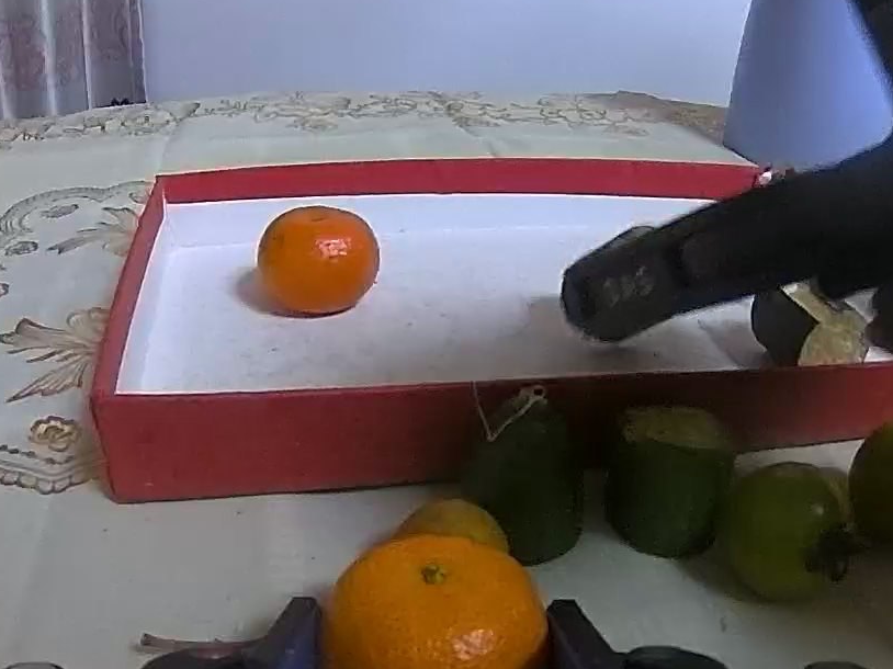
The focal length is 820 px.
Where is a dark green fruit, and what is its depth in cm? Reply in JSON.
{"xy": [670, 462], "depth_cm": 19.3}
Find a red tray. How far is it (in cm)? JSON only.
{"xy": [214, 398], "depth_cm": 19.5}
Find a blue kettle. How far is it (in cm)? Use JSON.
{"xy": [811, 101], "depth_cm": 51.5}
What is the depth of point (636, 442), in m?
0.197
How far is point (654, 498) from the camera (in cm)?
19.9
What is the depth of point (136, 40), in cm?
121.4
